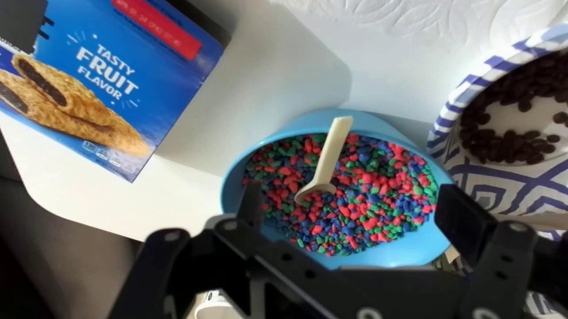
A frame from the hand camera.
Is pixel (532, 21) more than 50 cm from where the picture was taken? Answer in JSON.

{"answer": false}

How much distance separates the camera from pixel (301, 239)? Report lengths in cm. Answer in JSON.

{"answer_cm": 30.3}

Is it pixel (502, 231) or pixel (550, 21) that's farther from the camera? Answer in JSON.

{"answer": "pixel (550, 21)"}

